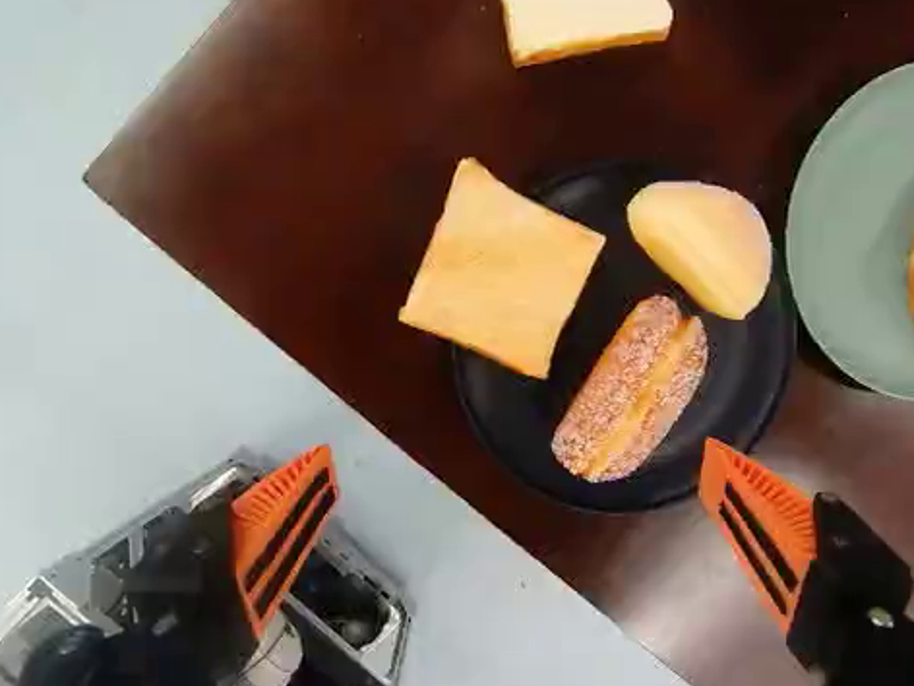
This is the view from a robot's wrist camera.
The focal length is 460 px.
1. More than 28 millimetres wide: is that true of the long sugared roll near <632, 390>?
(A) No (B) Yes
B
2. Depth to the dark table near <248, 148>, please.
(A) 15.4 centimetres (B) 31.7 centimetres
B
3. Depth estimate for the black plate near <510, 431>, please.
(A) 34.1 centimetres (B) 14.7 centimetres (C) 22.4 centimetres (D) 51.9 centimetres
A
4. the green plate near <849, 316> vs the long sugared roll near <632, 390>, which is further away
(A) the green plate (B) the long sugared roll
A
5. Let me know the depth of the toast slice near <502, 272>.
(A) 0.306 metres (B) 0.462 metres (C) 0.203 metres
A
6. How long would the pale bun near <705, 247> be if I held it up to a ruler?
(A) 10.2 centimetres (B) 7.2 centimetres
A
